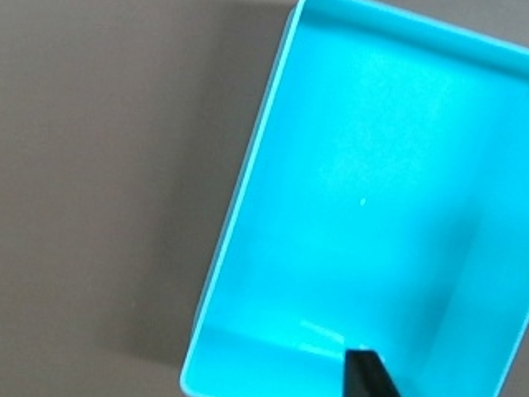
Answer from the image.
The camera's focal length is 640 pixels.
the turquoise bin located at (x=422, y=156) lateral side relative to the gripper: right
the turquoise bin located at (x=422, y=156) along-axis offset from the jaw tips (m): 0.392
